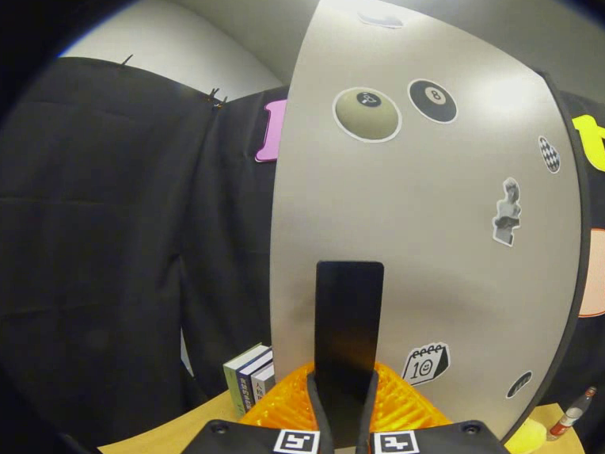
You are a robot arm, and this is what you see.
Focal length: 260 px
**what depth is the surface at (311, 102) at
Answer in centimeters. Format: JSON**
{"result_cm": 14.0}

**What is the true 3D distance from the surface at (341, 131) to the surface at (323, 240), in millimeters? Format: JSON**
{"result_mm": 71}

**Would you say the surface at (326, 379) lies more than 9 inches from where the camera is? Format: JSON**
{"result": false}

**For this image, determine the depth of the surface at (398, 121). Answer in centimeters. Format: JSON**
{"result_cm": 14.0}

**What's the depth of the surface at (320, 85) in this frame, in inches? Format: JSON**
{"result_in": 5.6}

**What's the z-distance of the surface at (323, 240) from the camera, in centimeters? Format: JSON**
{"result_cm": 13.3}

